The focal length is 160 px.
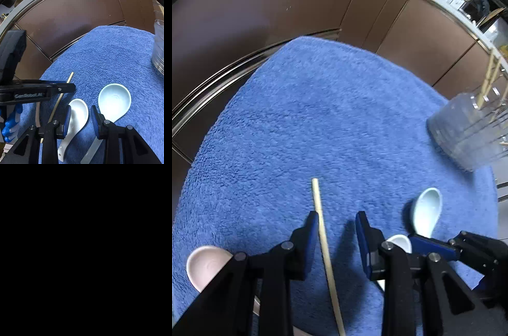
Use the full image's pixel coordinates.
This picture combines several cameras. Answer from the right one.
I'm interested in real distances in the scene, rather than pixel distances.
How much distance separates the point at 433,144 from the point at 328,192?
0.597 feet

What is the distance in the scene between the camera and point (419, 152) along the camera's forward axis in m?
0.197

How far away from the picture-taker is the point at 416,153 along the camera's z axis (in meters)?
0.193

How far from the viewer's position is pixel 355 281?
0.381 feet

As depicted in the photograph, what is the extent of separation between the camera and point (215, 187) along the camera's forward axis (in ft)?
0.350

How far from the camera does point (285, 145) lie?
0.467 feet

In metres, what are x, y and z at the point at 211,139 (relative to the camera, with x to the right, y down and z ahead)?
(-0.128, -0.030, 0.118)

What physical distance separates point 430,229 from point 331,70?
0.807 ft

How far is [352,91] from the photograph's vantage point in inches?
7.75

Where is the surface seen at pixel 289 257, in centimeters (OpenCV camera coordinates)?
(-2.7, 4.7, 7.1)

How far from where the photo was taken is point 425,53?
2.243ft

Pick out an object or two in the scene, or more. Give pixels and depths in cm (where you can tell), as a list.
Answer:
- blue towel (335, 116): 17.2 cm
- pink spoon (205, 266)
- wooden chopstick (323, 232): 12.4 cm

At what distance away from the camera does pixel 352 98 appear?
0.191 metres

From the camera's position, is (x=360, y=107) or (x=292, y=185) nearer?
(x=292, y=185)

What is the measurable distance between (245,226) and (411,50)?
3.746 ft

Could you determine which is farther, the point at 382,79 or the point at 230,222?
the point at 382,79

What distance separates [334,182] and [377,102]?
134 mm

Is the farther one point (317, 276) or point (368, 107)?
point (368, 107)
